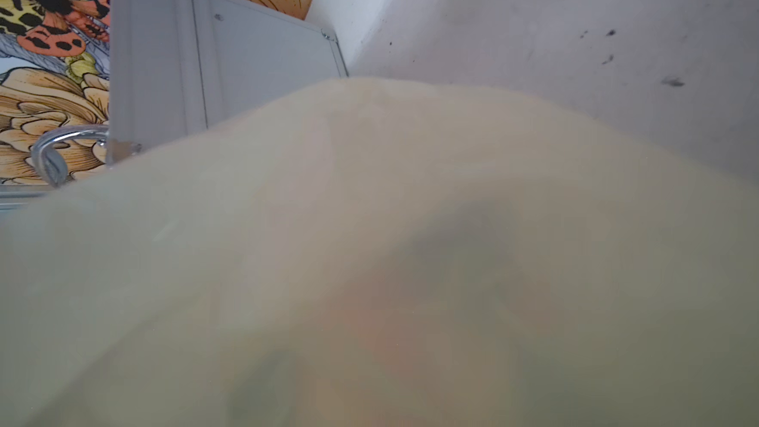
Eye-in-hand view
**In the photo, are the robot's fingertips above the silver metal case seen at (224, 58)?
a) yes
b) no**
b

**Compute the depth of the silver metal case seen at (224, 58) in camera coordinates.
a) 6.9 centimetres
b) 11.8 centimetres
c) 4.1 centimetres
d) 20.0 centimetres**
d

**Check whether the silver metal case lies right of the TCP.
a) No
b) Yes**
a

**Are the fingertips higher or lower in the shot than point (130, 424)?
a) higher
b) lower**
a

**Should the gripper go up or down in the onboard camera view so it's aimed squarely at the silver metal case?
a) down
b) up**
b

